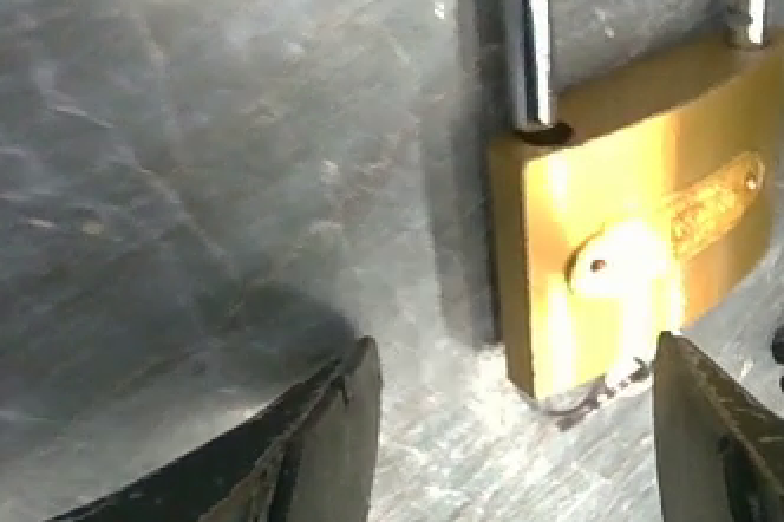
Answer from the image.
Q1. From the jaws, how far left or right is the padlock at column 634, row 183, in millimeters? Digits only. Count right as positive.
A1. +20

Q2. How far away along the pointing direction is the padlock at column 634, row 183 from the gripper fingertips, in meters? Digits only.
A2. 0.024

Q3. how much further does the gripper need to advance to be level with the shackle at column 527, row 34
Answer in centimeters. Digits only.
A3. 3.0

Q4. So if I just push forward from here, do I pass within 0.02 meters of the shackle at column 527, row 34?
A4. No

